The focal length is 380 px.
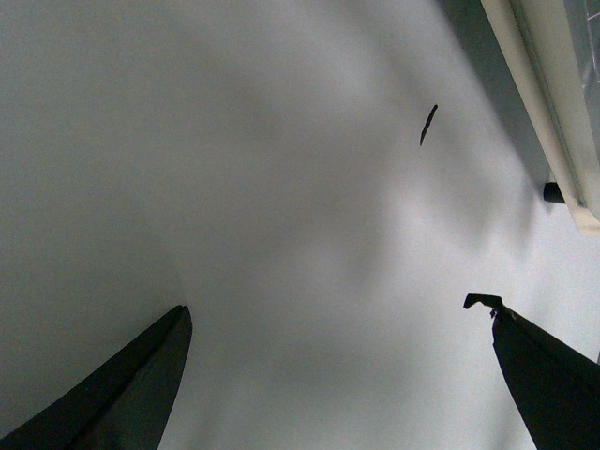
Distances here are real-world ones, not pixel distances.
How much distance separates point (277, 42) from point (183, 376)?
0.320 feet

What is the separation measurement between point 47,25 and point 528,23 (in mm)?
145

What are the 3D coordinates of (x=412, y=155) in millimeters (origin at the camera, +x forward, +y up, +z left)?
(158, 32, -48)

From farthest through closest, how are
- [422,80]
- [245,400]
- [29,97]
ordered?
1. [422,80]
2. [245,400]
3. [29,97]

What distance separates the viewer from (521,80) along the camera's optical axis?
15.0cm

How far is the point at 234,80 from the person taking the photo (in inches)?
3.96

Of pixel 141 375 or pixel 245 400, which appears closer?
pixel 141 375

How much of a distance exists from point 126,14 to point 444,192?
0.492 ft

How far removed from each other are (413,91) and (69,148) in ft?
0.418

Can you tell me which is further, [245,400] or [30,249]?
[245,400]

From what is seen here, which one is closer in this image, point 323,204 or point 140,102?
point 140,102

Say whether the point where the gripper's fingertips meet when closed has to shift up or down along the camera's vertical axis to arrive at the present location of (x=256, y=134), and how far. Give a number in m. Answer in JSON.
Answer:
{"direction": "up", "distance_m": 0.049}

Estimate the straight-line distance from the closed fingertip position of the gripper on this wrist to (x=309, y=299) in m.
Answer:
0.030

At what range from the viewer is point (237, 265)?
109 millimetres

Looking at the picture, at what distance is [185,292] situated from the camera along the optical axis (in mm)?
100

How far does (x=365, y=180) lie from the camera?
0.463 ft

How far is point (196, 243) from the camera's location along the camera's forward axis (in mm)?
100

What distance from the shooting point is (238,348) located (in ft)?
0.369

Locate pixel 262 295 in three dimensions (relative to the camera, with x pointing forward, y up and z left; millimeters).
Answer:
(116, -20, 12)

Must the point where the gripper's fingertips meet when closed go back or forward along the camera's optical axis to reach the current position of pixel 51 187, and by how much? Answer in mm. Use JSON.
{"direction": "back", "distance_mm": 23}

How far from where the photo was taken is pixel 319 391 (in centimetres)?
14.1

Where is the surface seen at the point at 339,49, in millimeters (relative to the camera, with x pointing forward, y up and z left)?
(123, 60, -13)

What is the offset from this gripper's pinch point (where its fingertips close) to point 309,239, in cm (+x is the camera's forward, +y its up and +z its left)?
(2.5, 1.8, 0.5)

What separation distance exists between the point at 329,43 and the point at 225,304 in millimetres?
88

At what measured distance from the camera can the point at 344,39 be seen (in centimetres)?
12.4

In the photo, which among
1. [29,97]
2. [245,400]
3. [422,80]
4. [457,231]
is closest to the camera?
[29,97]

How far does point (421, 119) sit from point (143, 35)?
0.376 ft
